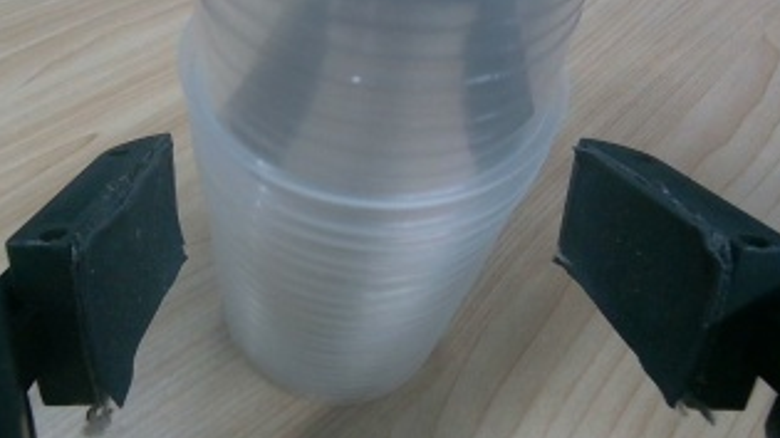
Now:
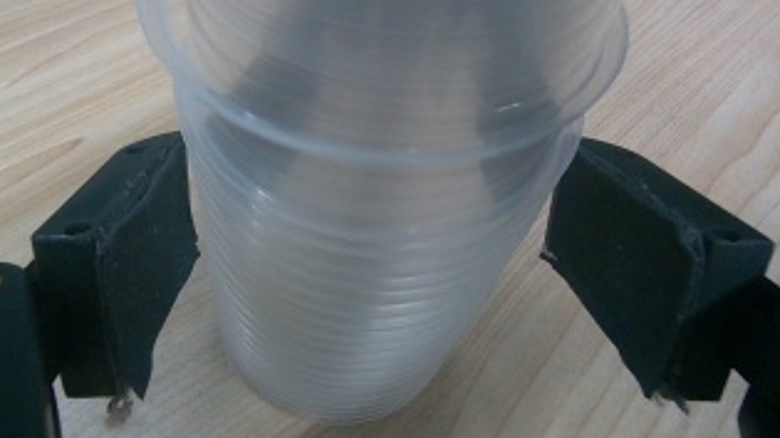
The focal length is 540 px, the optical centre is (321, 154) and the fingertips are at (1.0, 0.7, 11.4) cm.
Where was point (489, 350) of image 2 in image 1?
[480, 328]
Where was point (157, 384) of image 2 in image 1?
[155, 373]
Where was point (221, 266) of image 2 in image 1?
[224, 255]
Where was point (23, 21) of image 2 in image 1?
[36, 21]
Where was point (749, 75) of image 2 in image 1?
[729, 69]
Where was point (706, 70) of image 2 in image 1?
[689, 65]
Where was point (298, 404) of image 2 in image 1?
[298, 385]
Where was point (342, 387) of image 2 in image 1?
[341, 368]
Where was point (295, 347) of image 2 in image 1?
[297, 327]
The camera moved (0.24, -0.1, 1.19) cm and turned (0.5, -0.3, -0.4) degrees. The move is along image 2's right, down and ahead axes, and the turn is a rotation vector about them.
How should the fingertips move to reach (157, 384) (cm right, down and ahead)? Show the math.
In image 1: (155, 373)
Lens distortion: small
Corrected for the turn = (155, 373) rotated by (-0.5, 0.3, 0.4) degrees = (156, 377)
Shift in y = 377 − 384 = -7 px, too small to triangulate
Depth ≈ 14.8 cm
Right of the camera = (x − centre x) × depth / focal length = (157 − 321) × 14.8 / 540 = -4.5 cm
Down from the camera = (y − centre y) × depth / focal length = (384 − 154) × 14.8 / 540 = 6.3 cm
Offset = (right, down, depth) − fingertips = (-4.5, 6.3, 14.8) − (1.0, 0.7, 11.4) = (-5.5, 5.6, 3.4) cm
Between the fingers? no
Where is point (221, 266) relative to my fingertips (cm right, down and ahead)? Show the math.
In image 1: (224, 255)
Lens distortion: small
Corrected for the turn = (224, 255) rotated by (-0.5, 0.3, 0.4) degrees = (226, 259)
Shift in y = 259 − 266 = -7 px, too small to triangulate
Depth ≈ 10.0 cm
Right of the camera = (x − centre x) × depth / focal length = (221 − 321) × 10.0 / 540 = -1.9 cm
Down from the camera = (y − centre y) × depth / focal length = (266 − 154) × 10.0 / 540 = 2.1 cm
Offset = (right, down, depth) − fingertips = (-1.9, 2.1, 10.0) − (1.0, 0.7, 11.4) = (-2.9, 1.4, -1.4) cm
Between the fingers? maybe
